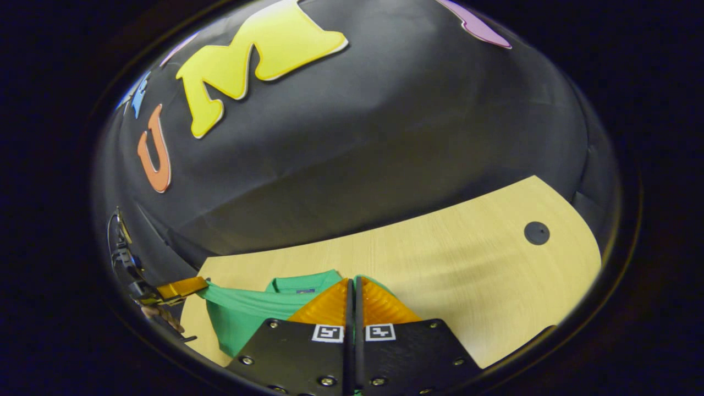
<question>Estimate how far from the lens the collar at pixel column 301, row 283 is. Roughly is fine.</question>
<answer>about 29 centimetres</answer>
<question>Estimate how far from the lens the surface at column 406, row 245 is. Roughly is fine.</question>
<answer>about 28 centimetres</answer>
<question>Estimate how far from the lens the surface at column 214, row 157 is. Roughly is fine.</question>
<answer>about 26 centimetres</answer>
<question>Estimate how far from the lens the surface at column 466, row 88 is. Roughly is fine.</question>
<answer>about 17 centimetres</answer>
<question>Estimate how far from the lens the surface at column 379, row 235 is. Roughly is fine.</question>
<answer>about 33 centimetres</answer>
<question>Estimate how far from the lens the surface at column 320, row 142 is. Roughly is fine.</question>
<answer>about 24 centimetres</answer>
